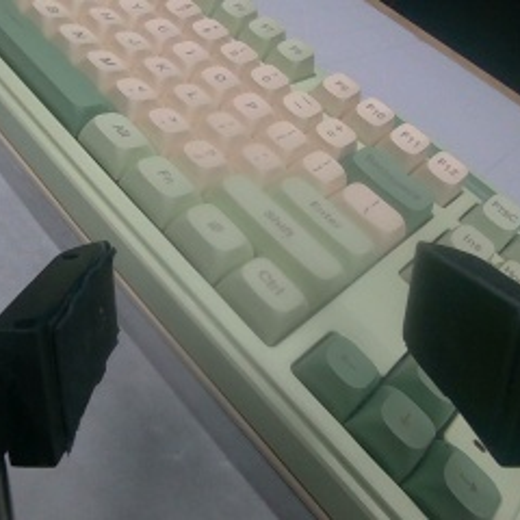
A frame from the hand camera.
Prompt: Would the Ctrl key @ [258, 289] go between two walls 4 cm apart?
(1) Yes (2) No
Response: 1

